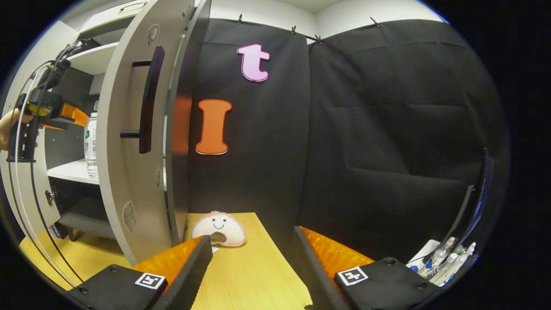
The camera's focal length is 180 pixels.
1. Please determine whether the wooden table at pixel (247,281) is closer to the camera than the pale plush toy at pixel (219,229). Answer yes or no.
Yes.
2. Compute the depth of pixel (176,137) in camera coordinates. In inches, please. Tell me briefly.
Along the camera's viewing axis, pixel (176,137) is 15.9 in out.
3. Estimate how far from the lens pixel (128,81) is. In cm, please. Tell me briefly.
The z-distance from the camera to pixel (128,81) is 12.9 cm.
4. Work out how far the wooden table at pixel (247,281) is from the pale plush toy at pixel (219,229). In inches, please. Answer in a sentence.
The wooden table at pixel (247,281) and the pale plush toy at pixel (219,229) sit about 9.9 in from each other.
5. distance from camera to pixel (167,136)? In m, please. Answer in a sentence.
Relative to the camera, pixel (167,136) sits at a depth of 0.345 m.
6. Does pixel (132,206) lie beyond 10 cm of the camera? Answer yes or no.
Yes.
